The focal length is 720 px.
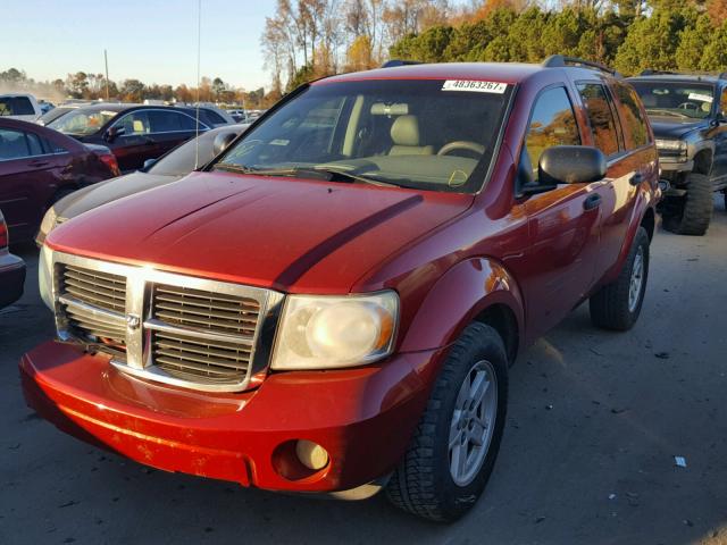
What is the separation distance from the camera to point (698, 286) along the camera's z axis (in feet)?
22.1

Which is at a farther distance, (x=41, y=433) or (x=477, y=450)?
(x=41, y=433)

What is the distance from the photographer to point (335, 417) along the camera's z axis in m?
2.26

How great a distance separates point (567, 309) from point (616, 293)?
1.23 meters

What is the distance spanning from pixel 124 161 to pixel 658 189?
8685mm

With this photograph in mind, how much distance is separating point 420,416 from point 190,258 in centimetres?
98

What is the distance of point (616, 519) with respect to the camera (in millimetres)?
2947

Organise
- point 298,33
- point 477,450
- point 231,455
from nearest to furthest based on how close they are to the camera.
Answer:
point 231,455 < point 477,450 < point 298,33

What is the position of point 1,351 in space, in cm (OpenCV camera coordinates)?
(-236, 52, 467)

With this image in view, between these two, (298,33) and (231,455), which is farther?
(298,33)

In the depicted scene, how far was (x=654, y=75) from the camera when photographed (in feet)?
38.7

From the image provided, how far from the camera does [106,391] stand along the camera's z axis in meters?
2.56

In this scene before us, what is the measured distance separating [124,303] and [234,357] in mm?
504

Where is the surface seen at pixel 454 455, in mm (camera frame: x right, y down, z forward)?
(363, 727, 2836)

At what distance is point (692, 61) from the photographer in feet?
92.2

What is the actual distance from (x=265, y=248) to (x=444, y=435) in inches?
37.1

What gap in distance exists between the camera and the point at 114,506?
2959 mm

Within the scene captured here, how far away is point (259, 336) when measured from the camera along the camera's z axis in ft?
7.89

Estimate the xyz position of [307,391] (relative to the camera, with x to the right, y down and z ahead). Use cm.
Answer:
(-18, 39, 233)

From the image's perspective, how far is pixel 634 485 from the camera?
3.21 m

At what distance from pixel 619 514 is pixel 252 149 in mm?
2549

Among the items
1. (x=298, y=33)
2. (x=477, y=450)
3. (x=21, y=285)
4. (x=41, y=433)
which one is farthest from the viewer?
(x=298, y=33)

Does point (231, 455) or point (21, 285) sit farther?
point (21, 285)
